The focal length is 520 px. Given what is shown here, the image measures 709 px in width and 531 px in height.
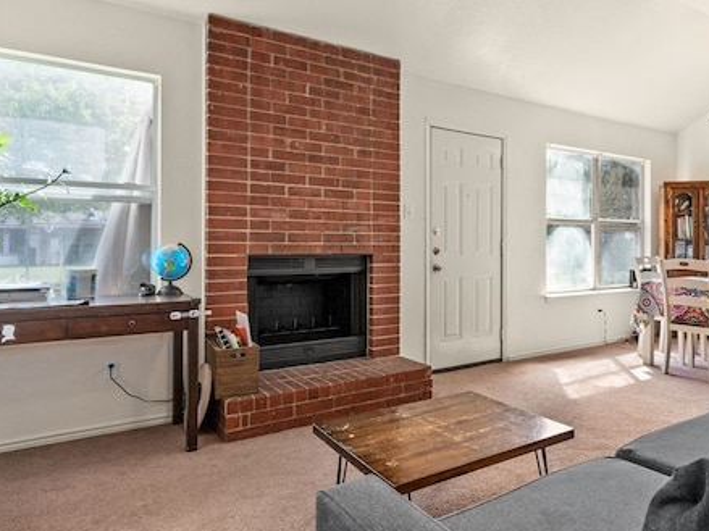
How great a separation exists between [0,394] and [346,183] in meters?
2.28

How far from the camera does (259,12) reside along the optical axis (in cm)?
318

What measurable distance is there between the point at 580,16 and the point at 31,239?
387 cm

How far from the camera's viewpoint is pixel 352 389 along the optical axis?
3.22 m

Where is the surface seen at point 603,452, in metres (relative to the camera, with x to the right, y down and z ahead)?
(1.27, 0.96, 2.57)

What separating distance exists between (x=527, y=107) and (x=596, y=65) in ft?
2.24

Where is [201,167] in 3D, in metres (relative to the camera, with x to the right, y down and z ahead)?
(-0.93, -0.61, 3.27)

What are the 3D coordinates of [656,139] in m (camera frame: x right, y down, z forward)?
(3.54, -1.47, 5.66)

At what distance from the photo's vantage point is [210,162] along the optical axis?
127 inches

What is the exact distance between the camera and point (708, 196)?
541cm

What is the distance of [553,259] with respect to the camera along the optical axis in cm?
497

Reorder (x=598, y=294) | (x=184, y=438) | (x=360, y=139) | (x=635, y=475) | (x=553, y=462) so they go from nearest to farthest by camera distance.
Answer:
(x=635, y=475) → (x=553, y=462) → (x=184, y=438) → (x=360, y=139) → (x=598, y=294)

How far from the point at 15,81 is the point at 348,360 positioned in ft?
8.38

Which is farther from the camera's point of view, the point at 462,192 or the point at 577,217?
the point at 577,217

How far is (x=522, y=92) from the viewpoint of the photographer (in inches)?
175

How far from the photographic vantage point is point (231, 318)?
334 centimetres

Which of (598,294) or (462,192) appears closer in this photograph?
(462,192)

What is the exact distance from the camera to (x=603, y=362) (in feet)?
14.6

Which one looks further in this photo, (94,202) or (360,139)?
(360,139)

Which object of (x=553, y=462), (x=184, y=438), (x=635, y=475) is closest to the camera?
(x=635, y=475)

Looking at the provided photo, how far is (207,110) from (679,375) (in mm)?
4023

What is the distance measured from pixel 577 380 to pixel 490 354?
2.64 ft

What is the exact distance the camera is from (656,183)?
18.6 feet
